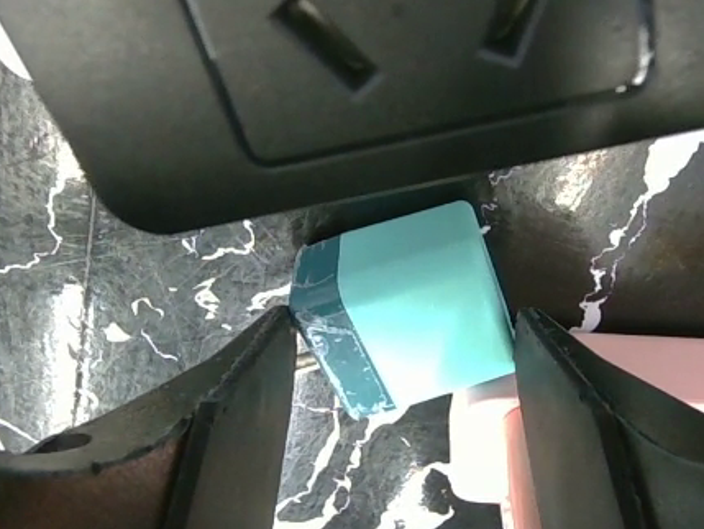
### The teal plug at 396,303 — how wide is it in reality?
My estimate is 0.044 metres.

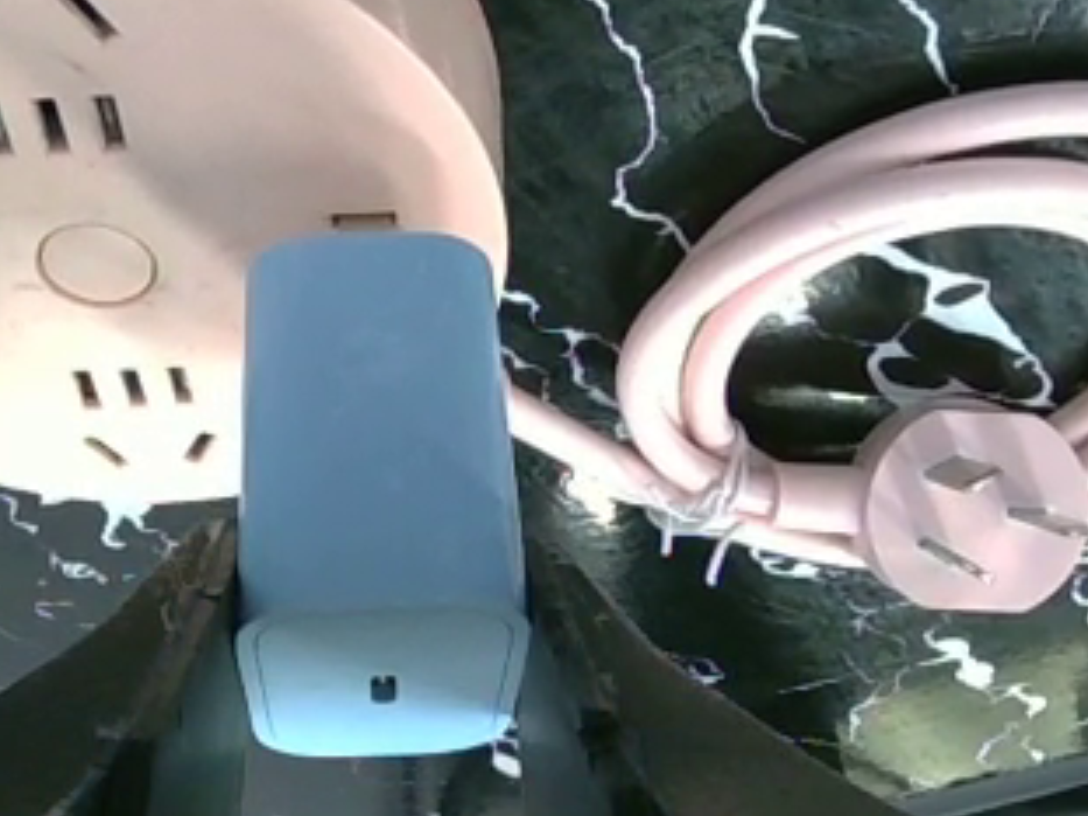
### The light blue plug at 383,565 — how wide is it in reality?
My estimate is 0.025 metres.

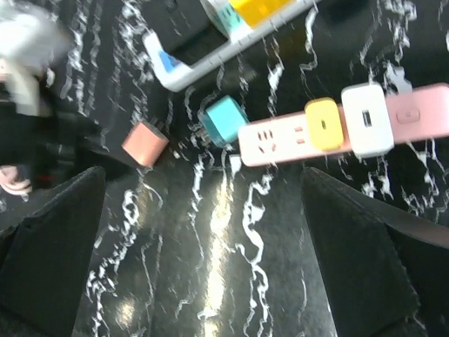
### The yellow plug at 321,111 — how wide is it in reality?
My estimate is 0.027 metres.

